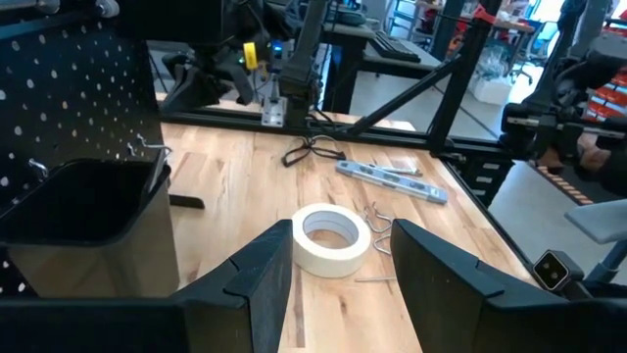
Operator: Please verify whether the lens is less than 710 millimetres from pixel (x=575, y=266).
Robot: Yes
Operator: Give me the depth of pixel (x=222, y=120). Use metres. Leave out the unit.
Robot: 0.748
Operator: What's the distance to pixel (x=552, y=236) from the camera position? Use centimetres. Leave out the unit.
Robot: 203.5
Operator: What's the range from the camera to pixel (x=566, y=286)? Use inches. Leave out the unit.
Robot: 17.2
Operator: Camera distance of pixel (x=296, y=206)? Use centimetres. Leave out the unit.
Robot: 54.1
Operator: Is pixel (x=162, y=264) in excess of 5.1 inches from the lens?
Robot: Yes
